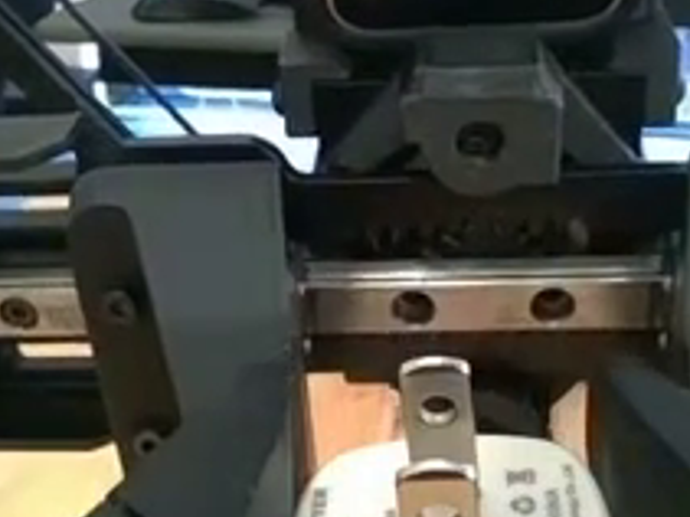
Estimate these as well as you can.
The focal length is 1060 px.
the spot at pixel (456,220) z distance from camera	0.16 meters.
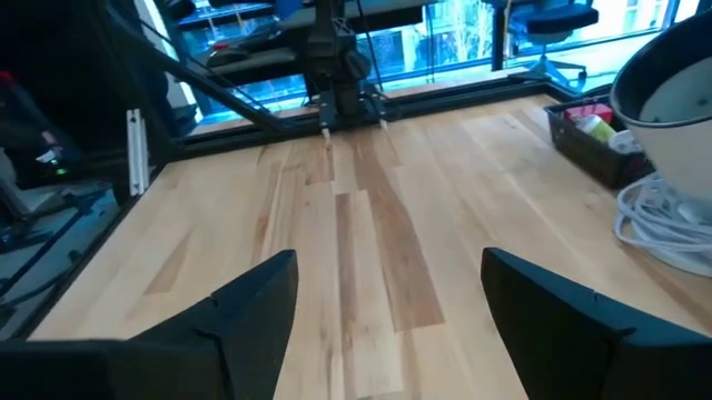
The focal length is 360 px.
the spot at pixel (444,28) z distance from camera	3.21 meters.
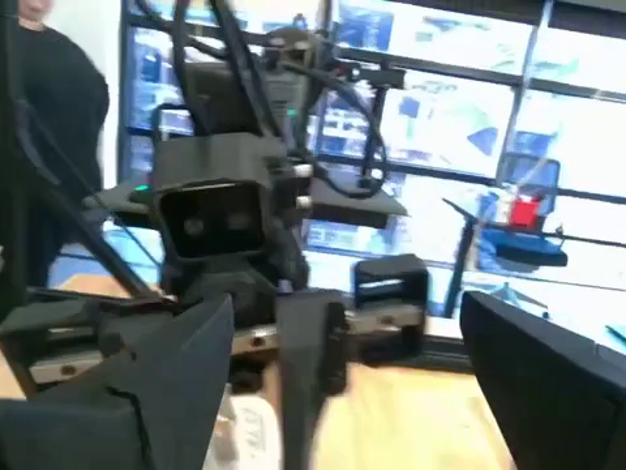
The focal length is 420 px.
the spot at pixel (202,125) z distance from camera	0.22 meters.
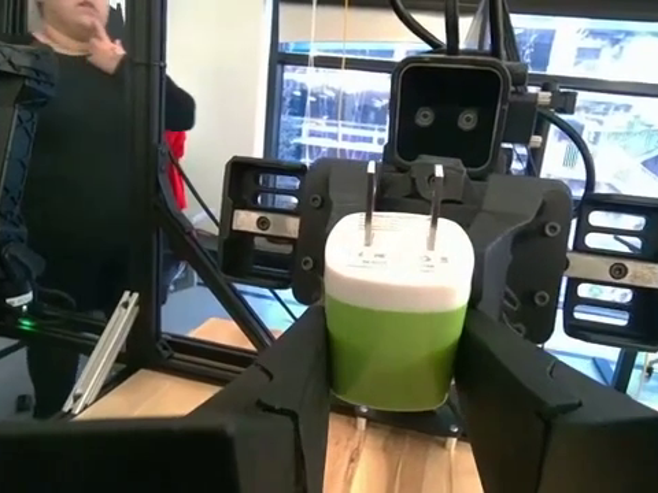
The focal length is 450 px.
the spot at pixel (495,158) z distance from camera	0.18 meters.
